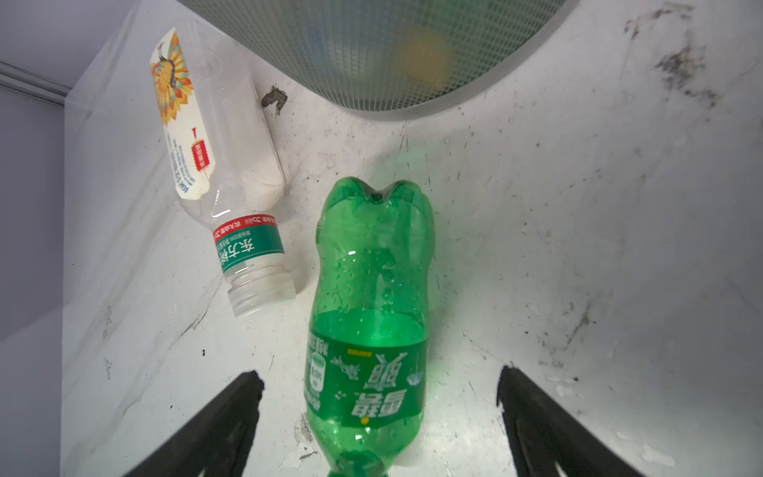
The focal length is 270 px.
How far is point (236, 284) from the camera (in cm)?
16.9
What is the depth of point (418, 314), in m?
0.12
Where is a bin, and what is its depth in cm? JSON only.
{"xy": [370, 53], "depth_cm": 11.1}
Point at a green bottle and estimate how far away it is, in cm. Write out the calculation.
Position in the image: (370, 289)
Endpoints: (309, 325), (427, 332)
Size in the image = sqrt((427 - 309)^2 + (332 - 325)^2) = 118 px
Physical size ≈ 5.5 cm
Distance from the camera = focal length * physical size / size in the image = 270 * 5.5 / 118 = 12.6 cm
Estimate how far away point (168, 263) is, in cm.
29.5
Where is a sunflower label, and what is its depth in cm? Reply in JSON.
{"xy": [182, 125], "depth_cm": 17.6}
